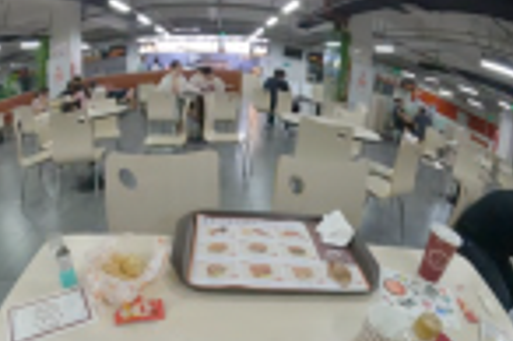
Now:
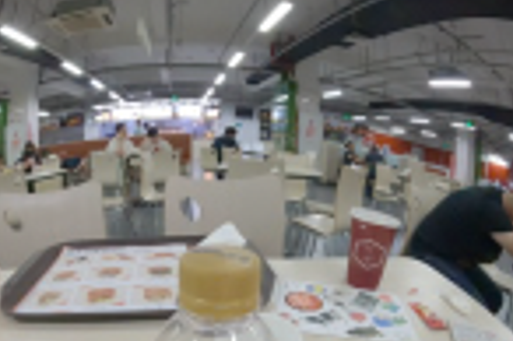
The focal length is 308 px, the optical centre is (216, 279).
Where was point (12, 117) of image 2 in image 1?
[54, 52]
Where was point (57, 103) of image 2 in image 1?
[99, 36]
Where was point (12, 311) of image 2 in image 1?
[188, 282]
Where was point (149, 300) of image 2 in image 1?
[299, 278]
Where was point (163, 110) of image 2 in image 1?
[210, 45]
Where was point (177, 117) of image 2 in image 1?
[223, 52]
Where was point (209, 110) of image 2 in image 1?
[257, 47]
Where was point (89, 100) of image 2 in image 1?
[132, 33]
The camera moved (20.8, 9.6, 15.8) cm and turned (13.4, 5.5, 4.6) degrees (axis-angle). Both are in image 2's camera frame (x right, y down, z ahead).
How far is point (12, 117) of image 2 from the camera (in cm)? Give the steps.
In image 1: (54, 52)
Lens distortion: too large to triangulate
Depth by eye ≈ 473.7 cm
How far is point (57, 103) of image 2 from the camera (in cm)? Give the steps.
In image 1: (99, 36)
Lens distortion: too large to triangulate
Depth by eye ≈ 579.8 cm
